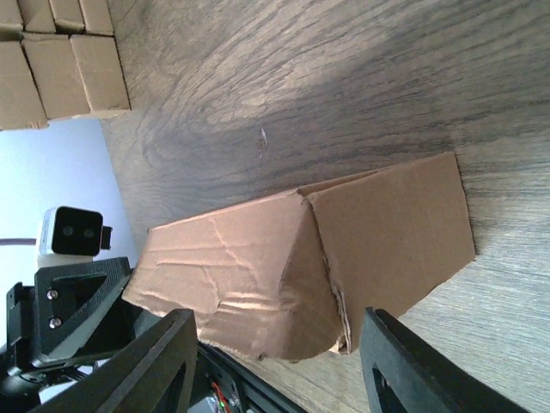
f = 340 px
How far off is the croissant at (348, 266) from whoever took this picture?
Not in frame
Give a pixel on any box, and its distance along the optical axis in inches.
(284, 259), 4.0in
